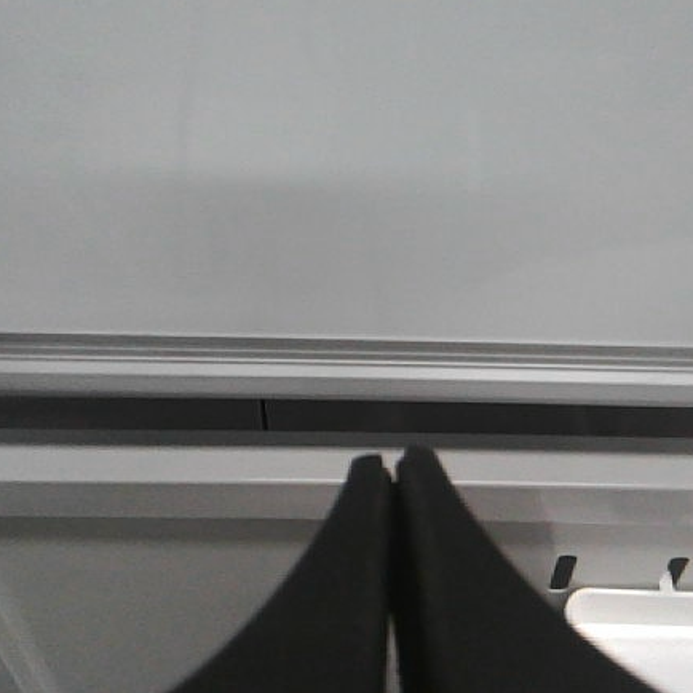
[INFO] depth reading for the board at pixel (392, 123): 0.204 m
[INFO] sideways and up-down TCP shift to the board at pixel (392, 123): 0.001 m to the left and 0.042 m up
